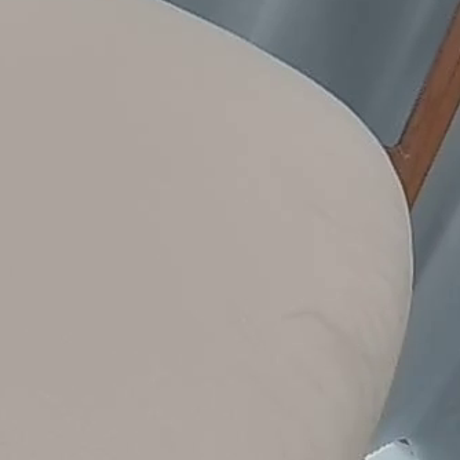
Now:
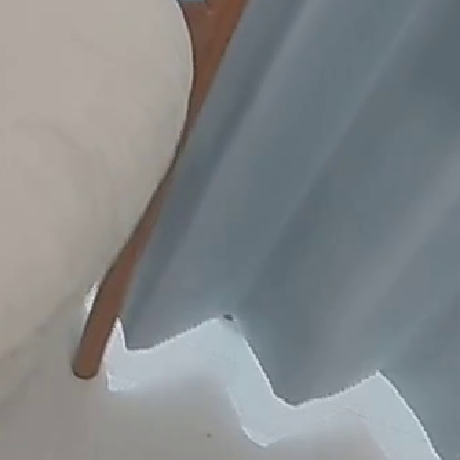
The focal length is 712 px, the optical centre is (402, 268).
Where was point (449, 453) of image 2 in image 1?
out of view
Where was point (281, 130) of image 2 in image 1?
out of view
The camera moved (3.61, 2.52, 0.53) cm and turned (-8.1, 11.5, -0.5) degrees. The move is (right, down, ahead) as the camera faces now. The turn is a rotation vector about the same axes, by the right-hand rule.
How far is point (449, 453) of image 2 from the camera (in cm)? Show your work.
Match in image 1: out of view, so can't triangulate
Estimated depth ≈ 84.7 cm
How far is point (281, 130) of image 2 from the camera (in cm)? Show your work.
Match in image 1: out of view, so can't triangulate
Estimated depth ≈ 59.5 cm
